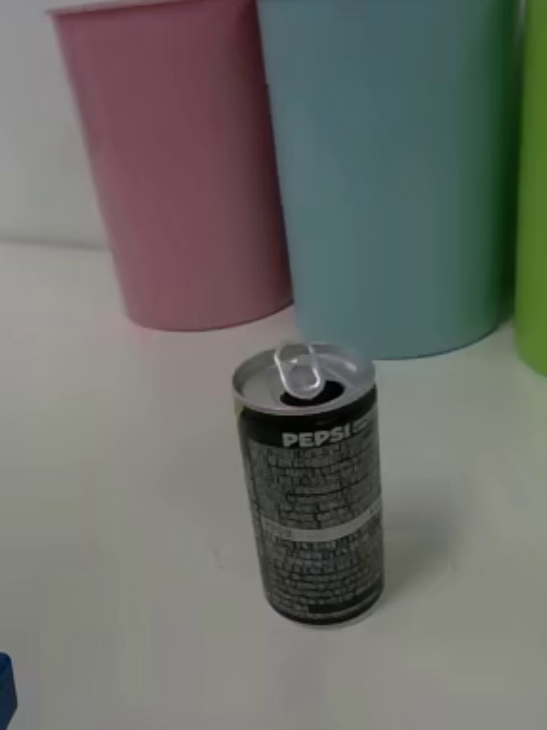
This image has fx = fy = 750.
**Question:** distance from the surface at 157,197 to the pink bin at 178,159? (Unit: cm)
**Answer:** Estimated: 3 cm.

**Question:** Which is further off, the light blue bin at 391,157 or the small dark aluminum can at 311,483?
**Answer:** Farther: the light blue bin

**Question:** is the surface at 227,660 closer than 20 cm to the camera
**Answer:** No.

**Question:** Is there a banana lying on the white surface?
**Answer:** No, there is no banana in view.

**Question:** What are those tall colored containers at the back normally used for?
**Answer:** Containers like those are normally used for holding trash or recycling.

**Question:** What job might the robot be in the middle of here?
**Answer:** Possibly sorting trash into bins

